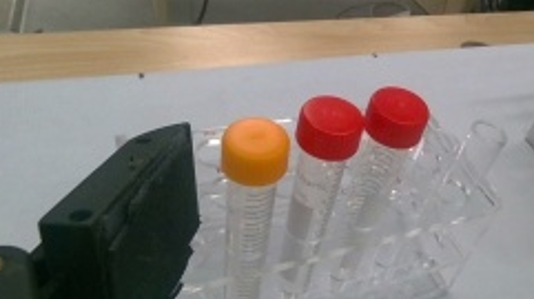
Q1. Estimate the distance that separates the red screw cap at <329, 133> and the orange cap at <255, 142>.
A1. I'd say 0.022 m.

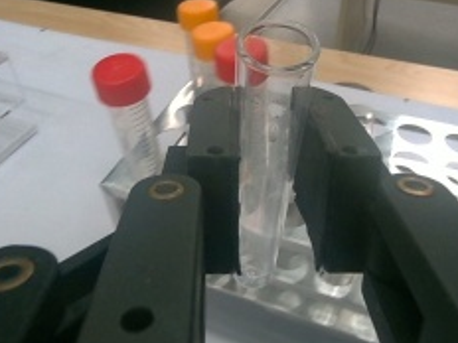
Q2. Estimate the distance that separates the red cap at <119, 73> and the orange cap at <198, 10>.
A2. I'd say 0.074 m.

